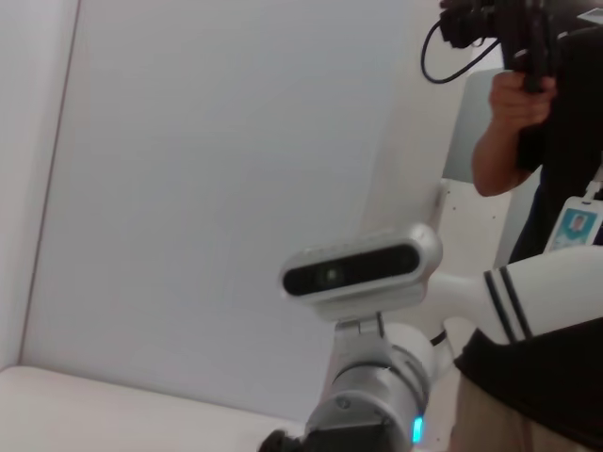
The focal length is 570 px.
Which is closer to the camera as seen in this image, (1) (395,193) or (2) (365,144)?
(2) (365,144)

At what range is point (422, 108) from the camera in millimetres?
1338

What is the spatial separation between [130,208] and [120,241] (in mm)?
43

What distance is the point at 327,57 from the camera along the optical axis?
26.26 inches

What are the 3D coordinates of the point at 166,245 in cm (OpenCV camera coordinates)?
(-15.8, 2.1, 70.4)

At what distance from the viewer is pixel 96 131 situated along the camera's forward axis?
689 mm

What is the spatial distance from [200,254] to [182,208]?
0.060 metres

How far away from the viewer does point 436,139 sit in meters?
1.349

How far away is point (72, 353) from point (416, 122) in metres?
0.928

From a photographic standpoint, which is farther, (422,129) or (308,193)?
(422,129)

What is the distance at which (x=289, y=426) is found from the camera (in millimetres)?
711

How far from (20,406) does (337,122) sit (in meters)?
0.472

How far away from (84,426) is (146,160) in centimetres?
30.5

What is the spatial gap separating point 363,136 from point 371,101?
4.1 cm

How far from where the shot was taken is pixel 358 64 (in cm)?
66.7

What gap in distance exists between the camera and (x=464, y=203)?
53.09 inches

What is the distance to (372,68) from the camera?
666 mm

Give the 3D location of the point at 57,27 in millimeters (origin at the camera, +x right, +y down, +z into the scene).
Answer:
(-265, -224, 645)

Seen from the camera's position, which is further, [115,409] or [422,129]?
[422,129]

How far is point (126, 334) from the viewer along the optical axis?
2.364ft

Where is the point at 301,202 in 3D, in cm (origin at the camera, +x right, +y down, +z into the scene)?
(0.8, -3.1, 68.9)
